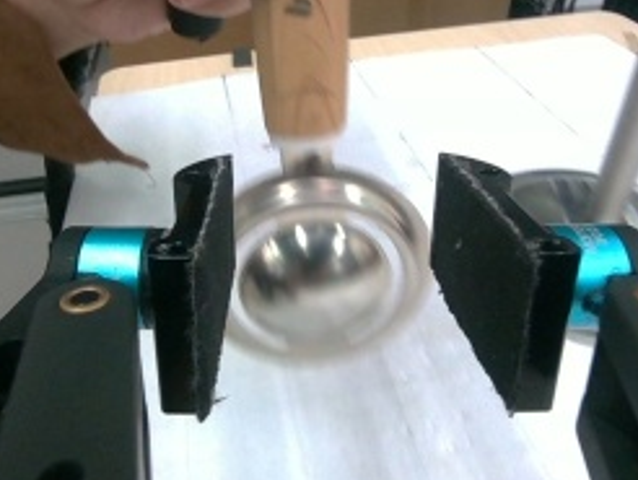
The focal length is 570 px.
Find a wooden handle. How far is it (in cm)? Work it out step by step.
Pixel: (302, 6)
Edge pixels: (252, 5), (348, 5)
Span in the image = 348 - 252 = 96 px
Actual span ≈ 2.2 cm
Depth = focal length · actual span / span in the image = 570 · 2.2 / 96 = 13.1 cm
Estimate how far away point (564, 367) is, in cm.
26.3
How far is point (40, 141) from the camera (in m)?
0.30
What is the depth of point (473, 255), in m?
0.09
